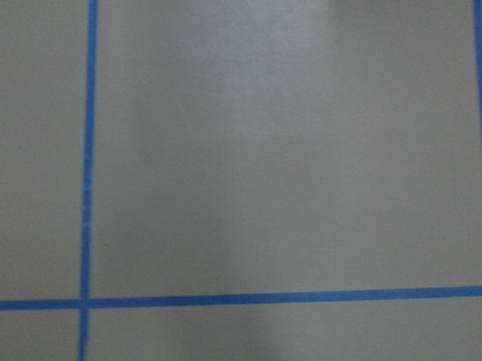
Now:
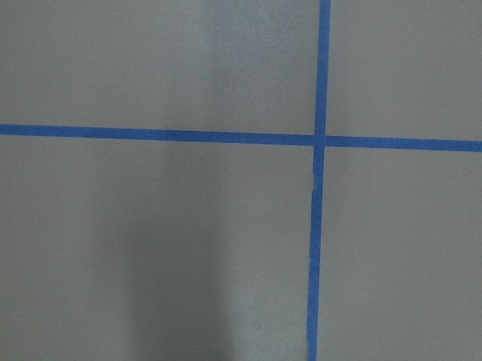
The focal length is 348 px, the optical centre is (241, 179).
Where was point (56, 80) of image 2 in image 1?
[255, 251]
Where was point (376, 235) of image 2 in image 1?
out of view
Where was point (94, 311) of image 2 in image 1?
out of view
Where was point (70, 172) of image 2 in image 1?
[278, 340]
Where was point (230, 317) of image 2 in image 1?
out of view
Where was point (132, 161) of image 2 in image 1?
[338, 324]
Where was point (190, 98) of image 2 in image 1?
[386, 258]
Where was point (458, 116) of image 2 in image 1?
out of view
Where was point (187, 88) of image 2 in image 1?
[382, 248]
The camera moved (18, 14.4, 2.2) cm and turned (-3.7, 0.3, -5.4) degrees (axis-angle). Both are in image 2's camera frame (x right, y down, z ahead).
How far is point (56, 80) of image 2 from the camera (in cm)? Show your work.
Same point in image 1: (255, 251)
Lens distortion: small
Corrected for the turn = (255, 251) rotated by (3.7, -0.3, 5.4) degrees = (247, 229)
Shift in x = 247 - 56 = 191 px
Pixels from centre = 247 - 241 = 6 px
Depth = (focal length · move right - pixels from centre · move ahead) / shift = (348 · 18 - 6 · 2.2) / 191 = (6264 - 13.2) / 191 = 6250.8 / 191 = 32.7 cm
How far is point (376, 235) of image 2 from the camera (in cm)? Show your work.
Same point in image 1: out of view, so can't triangulate
Depth by eye ≈ 32.0 cm
